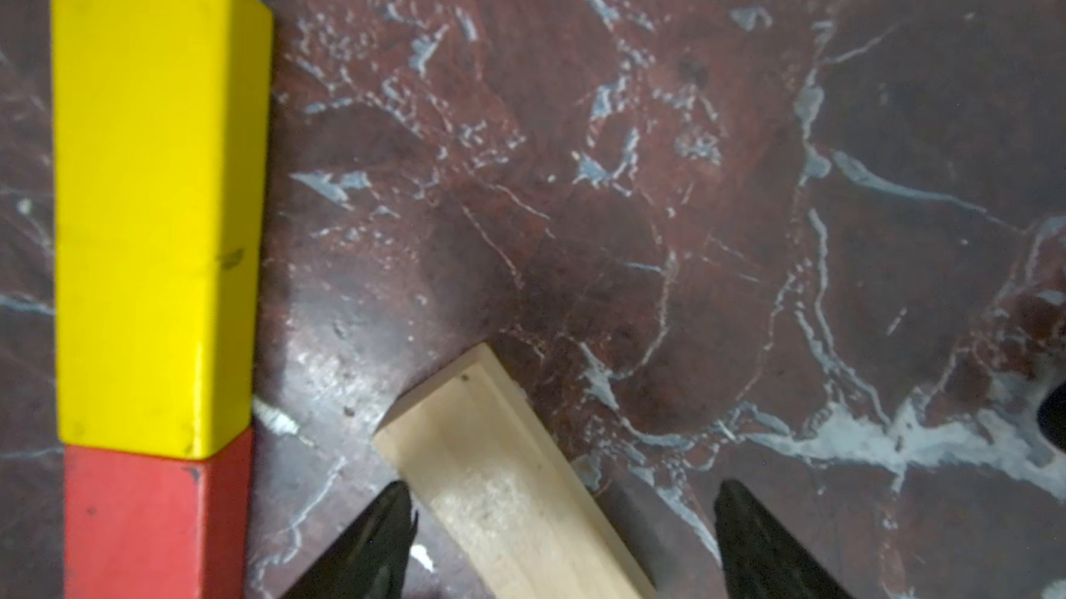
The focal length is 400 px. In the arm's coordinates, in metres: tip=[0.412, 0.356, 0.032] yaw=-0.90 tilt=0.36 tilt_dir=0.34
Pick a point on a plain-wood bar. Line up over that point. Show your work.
Plain-wood bar: pixel (519, 495)
Spot straight below the gripper: (564, 498)
Gap right in the image ≈ -0.010 m
Gap up in the image ≈ 0.002 m
Image right, in the arm's axes = (cos(yaw), sin(yaw)) = (cos(-0.90), sin(-0.90)) = (0.622, -0.783)
Image up, in the arm's axes = (-sin(yaw), cos(yaw)) = (0.783, 0.622)
Move = gap right × image right + gap up × image up = -0.010 × (0.622, -0.783) + 0.002 × (0.783, 0.622) = (-0.005, 0.009) m
Goal = tip + move = (0.412, 0.356) + (-0.005, 0.009) = (0.407, 0.365) m
Length of the move = √((-0.005)² + 0.009²) = 0.010 m
Lined up already (within 0.02 m)? 0.010 < 0.02, so yes
